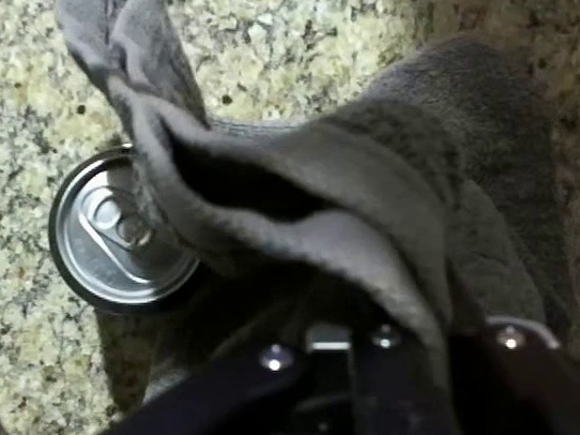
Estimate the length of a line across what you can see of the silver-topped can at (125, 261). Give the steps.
Physical size ~ 5.9 cm
Edges: (71, 172), (155, 310)
Apparent size = sqrt((155 - 71)**2 + (310 - 172)**2) = 162 px
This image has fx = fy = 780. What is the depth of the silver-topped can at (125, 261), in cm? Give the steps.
Distance = focal length * physical size / apparent size = 780 * 5.9 / 162 = 28.4 cm
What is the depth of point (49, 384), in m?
0.395
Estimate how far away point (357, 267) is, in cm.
13.1
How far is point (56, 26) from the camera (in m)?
0.400
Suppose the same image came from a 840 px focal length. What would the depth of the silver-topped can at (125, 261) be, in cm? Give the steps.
Distance = focal length * physical size / apparent size = 840 * 5.9 / 162 = 30.6 cm
